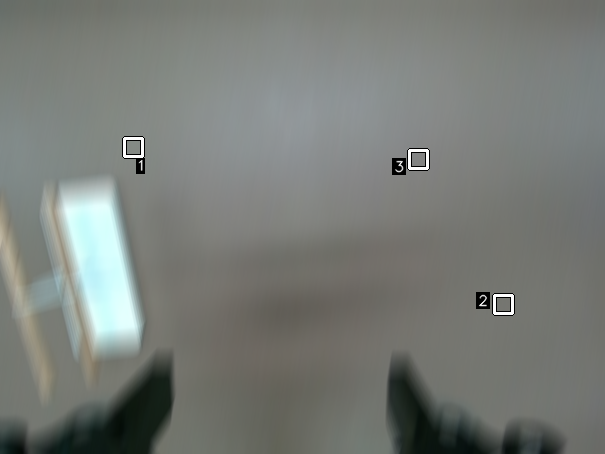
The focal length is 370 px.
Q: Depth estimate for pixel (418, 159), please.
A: about 0.528 m
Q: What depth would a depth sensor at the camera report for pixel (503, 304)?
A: about 0.563 m
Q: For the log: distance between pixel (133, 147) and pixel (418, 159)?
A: about 0.413 m
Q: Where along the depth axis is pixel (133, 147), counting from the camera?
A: about 0.529 m
